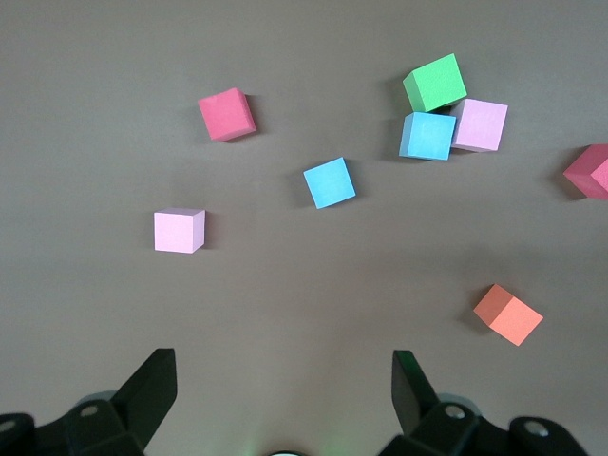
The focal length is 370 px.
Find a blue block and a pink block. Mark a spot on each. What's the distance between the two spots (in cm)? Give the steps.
Blue block: at (330, 185), depth ≈ 54.2 cm
Pink block: at (226, 114), depth ≈ 53.0 cm
Offset in the image plane ≈ 18.1 cm
Depth offset = 54.2 − 53.0 = 1.2 cm
Total distance = √(offset in the image plane² + depth offset²) = √(18.1² + 1.2²) = 18.1 cm
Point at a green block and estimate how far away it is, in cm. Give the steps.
Position in the image: (433, 85)
Edges: (407, 95), (460, 75)
Span in pixels = √((460 − 407)² + (95 − 75)²) = 57 px
Physical span ≈ 7.6 cm
Depth = focal length × physical span ÷ span in pixels = 370 × 7.6 ÷ 57 = 49.3 cm
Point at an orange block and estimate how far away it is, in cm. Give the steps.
Position in the image: (501, 311)
Edges: (496, 330), (518, 299)
Span in pixels = √((518 − 496)² + (330 − 299)²) = 38 px
Physical span ≈ 5.8 cm
Depth = focal length × physical span ÷ span in pixels = 370 × 5.8 ÷ 38 = 56.5 cm
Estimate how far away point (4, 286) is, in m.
0.661
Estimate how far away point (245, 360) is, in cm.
66.8
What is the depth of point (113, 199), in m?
0.623
